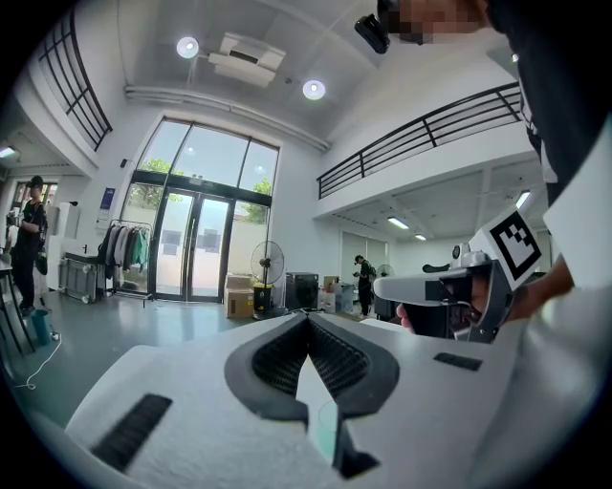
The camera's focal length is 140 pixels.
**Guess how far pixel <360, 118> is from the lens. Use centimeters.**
The depth is 332.0 centimeters.

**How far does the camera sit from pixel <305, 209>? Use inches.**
170.5 inches.

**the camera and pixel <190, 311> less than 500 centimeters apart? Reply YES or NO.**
YES

